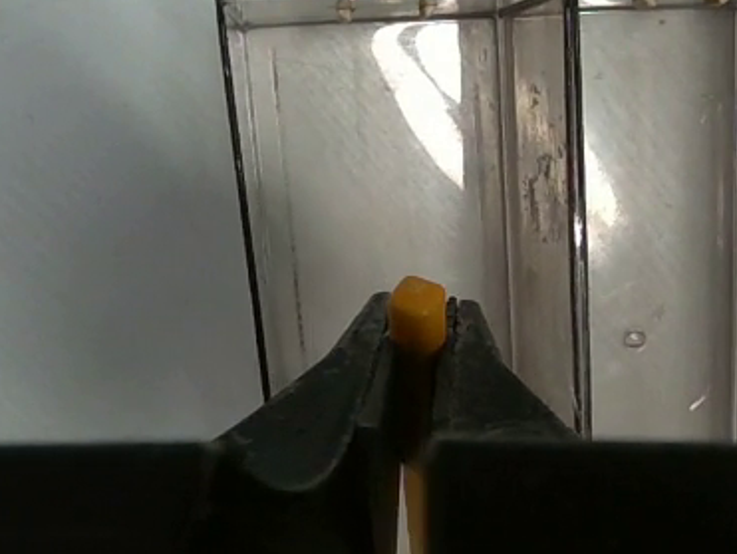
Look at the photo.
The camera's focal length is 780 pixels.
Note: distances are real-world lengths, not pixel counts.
(1) Find the distance between the spot at pixel (527, 290) and the spot at pixel (0, 336). Roughly is fine.
Solution: Somewhere around 15cm.
(2) Find the distance between the spot at pixel (666, 233) and the spot at pixel (283, 106). Roughly is fine.
Solution: Somewhere around 13cm.
(3) Find the distance between the spot at pixel (310, 68) and the spot at pixel (265, 489). Roughly is fine.
Solution: Somewhere around 20cm.
(4) Depth check: which is nearer the camera, the spot at pixel (265, 489) or the spot at pixel (0, 336)?
Solution: I'd say the spot at pixel (265, 489).
